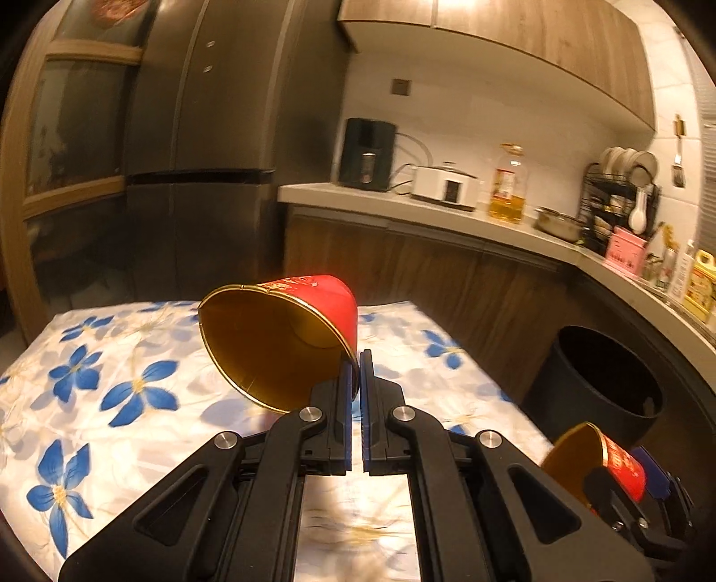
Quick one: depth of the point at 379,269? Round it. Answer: Approximately 0.85 m.
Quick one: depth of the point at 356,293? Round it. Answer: Approximately 0.89 m.
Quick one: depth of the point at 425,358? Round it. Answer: Approximately 0.38 m.
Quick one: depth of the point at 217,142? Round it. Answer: Approximately 0.64 m.
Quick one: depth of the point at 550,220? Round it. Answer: Approximately 0.97 m.
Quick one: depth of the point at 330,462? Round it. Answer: Approximately 0.07 m.
